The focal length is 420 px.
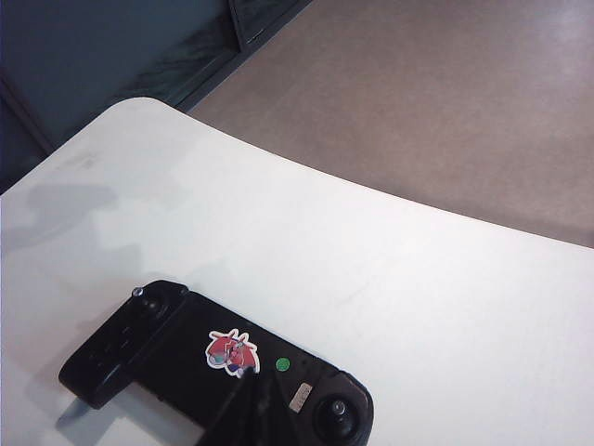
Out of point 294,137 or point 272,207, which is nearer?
point 272,207

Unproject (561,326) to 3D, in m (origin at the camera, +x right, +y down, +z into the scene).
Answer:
(0.202, 0.082, 0.330)

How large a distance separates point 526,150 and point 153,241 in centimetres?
137.1

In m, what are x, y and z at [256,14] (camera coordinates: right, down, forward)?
(-0.211, -0.956, 1.958)

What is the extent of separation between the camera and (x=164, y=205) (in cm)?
45.1

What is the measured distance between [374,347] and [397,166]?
1.178 meters

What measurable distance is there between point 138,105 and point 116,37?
3.371ft

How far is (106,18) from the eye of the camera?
134.0cm

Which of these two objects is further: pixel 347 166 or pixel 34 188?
pixel 347 166

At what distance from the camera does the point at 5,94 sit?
3.854 ft

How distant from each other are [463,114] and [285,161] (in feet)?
4.241

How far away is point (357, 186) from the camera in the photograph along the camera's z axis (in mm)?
439

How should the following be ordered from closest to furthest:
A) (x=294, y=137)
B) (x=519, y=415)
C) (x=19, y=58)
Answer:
1. (x=519, y=415)
2. (x=19, y=58)
3. (x=294, y=137)

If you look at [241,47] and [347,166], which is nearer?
[347,166]

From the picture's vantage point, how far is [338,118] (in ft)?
5.363

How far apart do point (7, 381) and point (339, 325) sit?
10.91 inches

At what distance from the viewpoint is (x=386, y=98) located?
1.677m

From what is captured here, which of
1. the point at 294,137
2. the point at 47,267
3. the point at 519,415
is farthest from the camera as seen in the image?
the point at 294,137

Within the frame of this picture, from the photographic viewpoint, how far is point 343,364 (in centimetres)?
33.1

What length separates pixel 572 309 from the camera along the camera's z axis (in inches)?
13.29

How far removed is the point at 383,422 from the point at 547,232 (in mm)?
1124

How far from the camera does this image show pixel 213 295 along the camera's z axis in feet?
1.242

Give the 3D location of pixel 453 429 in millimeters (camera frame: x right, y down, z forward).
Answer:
(105, 145, 295)
